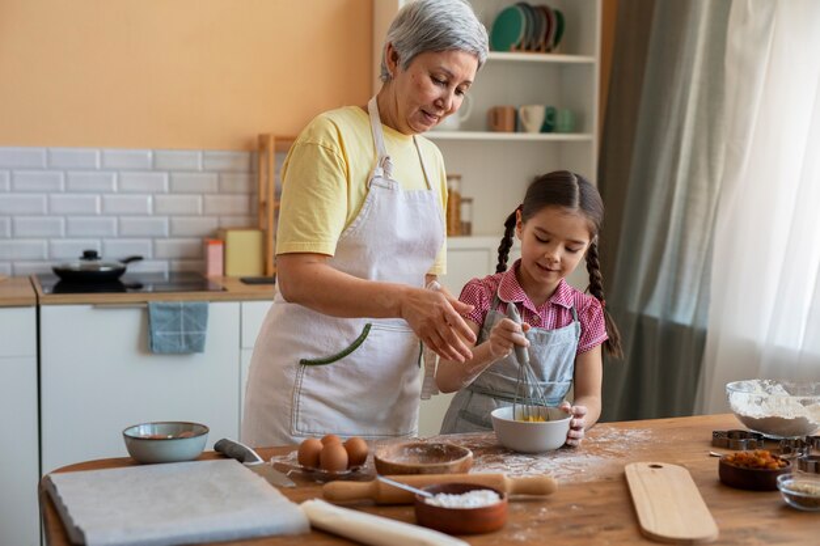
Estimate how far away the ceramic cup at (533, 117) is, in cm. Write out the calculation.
Opposite edges: (531, 104), (531, 133)
Real span ≈ 12.5 cm
Span in pixels = 133 - 104 = 29 px
Focal length ≈ 1070 px
Distance = focal length * real span / span in pixels = 1070 * 12.5 / 29 = 461.2 cm
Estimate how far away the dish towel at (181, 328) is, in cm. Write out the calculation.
Opposite edges: (147, 328), (207, 328)
Real span ≈ 21.3 cm
Span in pixels = 207 - 147 = 60 px
Distance = focal length * real span / span in pixels = 1070 * 21.3 / 60 = 379.9 cm
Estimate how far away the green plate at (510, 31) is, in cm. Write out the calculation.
Opposite edges: (510, 5), (510, 51)
Real span ≈ 20.0 cm
Span in pixels = 51 - 5 = 46 px
Distance = focal length * real span / span in pixels = 1070 * 20.0 / 46 = 465.2 cm
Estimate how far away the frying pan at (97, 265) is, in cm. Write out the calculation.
Opposite edges: (51, 268), (143, 257)
Real span ≈ 35.5 cm
Span in pixels = sqrt((143 - 51)^2 + (268 - 257)^2) = 93 px
Distance = focal length * real span / span in pixels = 1070 * 35.5 / 93 = 408.4 cm
